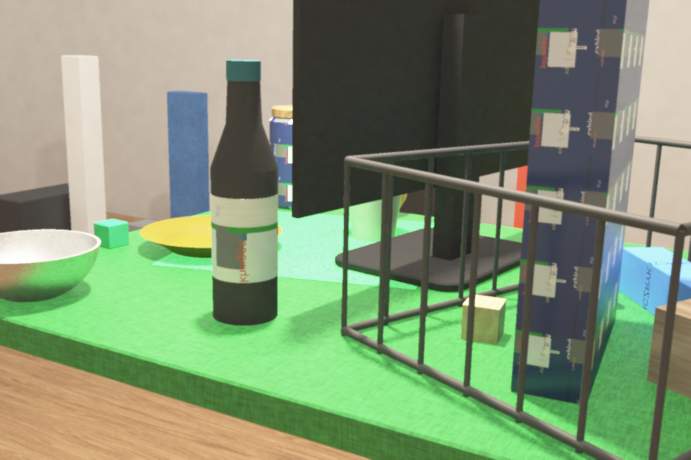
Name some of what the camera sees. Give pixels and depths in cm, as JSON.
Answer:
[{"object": "block", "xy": [111, 233], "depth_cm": 94.6}, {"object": "bottle", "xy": [244, 207], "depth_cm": 67.7}]

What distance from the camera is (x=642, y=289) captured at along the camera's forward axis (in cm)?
77.5

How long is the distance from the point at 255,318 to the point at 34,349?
19.7 cm

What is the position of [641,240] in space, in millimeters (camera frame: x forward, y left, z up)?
(3235, -1218, -43)

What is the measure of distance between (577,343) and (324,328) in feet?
0.770

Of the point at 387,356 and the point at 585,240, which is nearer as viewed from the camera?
the point at 585,240

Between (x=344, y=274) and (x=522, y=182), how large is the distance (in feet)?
5.392

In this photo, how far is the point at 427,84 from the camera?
2.765 feet

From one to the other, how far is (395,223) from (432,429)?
520mm

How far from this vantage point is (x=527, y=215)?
1.795 ft

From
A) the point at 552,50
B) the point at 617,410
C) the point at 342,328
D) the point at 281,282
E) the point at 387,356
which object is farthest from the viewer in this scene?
the point at 281,282

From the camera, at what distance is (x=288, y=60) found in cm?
386.2

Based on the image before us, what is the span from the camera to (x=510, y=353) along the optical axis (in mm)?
650

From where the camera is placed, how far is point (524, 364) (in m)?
0.520

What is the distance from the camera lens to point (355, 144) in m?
0.761

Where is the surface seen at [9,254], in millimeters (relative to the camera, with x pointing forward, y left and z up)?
(811, 346, -26)

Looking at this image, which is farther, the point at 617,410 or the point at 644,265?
the point at 644,265

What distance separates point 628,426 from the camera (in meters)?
0.529
